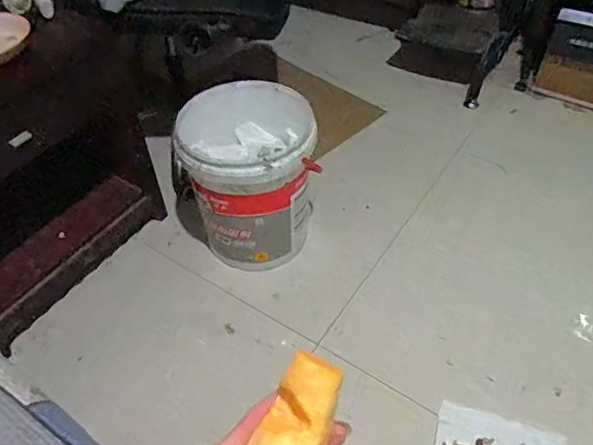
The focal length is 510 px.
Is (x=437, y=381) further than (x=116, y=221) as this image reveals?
No

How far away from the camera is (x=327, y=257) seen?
1333mm

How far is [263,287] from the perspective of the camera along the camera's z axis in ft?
4.168

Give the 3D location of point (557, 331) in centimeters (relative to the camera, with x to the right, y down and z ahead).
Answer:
(58.0, 24.2, 117.9)

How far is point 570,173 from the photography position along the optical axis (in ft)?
5.777

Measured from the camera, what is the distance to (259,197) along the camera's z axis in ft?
3.707

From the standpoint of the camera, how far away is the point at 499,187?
147.8 cm

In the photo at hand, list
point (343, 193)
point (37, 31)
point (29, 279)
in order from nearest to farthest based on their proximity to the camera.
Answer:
point (37, 31) < point (29, 279) < point (343, 193)

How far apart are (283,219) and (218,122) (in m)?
0.285

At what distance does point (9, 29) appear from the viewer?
3.320ft

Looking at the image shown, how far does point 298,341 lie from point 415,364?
26.3 centimetres

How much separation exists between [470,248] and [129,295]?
0.869 m

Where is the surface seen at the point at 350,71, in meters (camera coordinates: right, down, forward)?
(0.213, -0.603, 2.060)

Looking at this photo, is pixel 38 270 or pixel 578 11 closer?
pixel 38 270

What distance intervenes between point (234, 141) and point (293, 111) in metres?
0.167

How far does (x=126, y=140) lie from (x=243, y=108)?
343mm

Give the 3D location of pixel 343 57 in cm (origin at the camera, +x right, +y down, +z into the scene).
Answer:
(18.3, -65.0, 203.6)

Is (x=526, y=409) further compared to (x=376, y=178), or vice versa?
(x=376, y=178)

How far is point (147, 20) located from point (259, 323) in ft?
2.559

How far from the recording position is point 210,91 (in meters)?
1.183

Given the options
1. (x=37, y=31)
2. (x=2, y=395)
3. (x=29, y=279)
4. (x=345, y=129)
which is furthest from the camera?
(x=345, y=129)

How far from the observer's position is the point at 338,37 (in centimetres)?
199.3

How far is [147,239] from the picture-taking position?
1.366m
